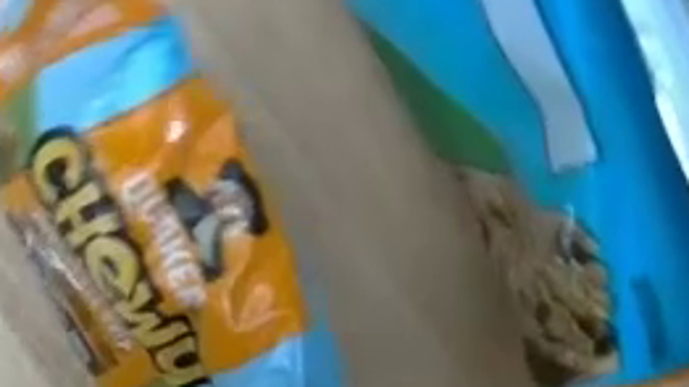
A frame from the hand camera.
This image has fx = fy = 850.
**Question:** Depth of the blue bar at pixel 571,119 from the viewer?
**Answer:** Approximately 8.7 cm

**Question:** How far back from the lens is the spot at pixel 637,385?
**Answer:** Approximately 8.8 cm

**Question:** Using depth, how far is the blue bar at pixel 571,119 from the spot at pixel 22,198?
**Answer:** Approximately 5.7 cm

**Question:** Report the depth value at the spot at pixel 272,138.
**Answer:** Approximately 11.1 cm

**Question:** The orange-and-blue granola bar at pixel 138,222 — depth?
**Answer:** Approximately 8.9 cm

**Question:** Please give distance of the orange-and-blue granola bar at pixel 138,222 from the spot at pixel 206,22.
**Answer:** Approximately 3.4 cm

**Question:** What's the camera's distance to the spot at pixel 358,383?
**Answer:** Approximately 10.8 cm

